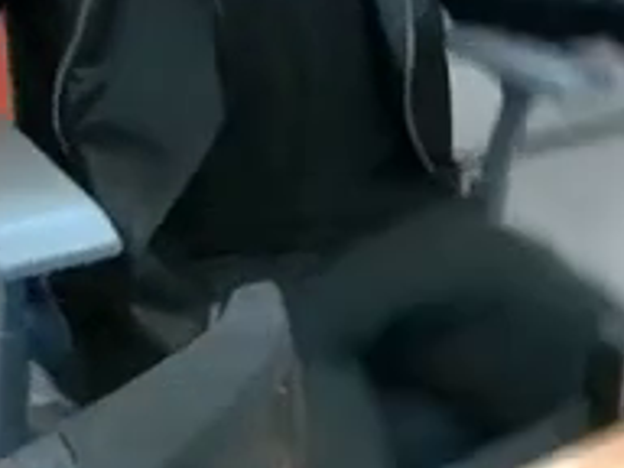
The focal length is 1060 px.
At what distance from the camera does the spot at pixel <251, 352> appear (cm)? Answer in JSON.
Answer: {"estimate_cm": 9.5}
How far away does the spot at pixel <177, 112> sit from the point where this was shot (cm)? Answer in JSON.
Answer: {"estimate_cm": 77.3}
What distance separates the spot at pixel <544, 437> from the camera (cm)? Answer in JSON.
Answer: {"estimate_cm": 53.3}
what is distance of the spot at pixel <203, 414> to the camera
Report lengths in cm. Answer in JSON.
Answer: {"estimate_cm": 8.1}
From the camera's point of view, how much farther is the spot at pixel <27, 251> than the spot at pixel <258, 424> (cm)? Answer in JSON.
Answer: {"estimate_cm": 57.7}
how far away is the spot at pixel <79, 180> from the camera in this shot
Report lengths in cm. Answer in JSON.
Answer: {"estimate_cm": 77.4}
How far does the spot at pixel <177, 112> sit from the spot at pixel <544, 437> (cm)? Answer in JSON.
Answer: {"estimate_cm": 37.3}
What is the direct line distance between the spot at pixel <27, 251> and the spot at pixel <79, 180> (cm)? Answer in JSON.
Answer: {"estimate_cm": 12.0}
